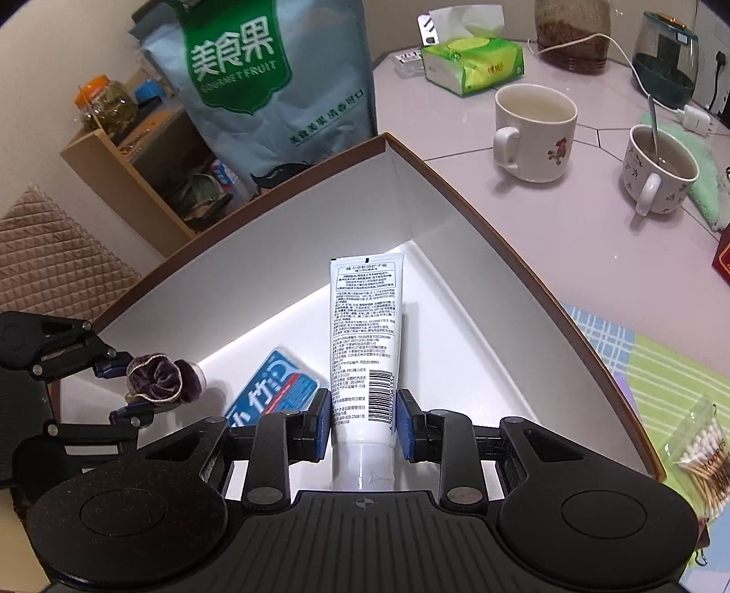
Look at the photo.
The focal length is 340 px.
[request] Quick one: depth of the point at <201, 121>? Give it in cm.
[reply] Maybe 22.0 centimetres.
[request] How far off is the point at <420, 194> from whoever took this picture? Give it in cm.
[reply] Estimated at 21.0 centimetres.
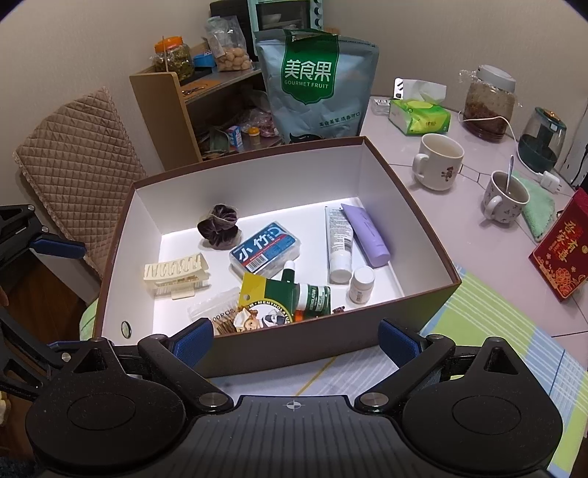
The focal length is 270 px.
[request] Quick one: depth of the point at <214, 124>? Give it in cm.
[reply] Maybe 111.9 centimetres.
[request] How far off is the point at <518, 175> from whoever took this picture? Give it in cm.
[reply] Estimated at 47.8 centimetres.
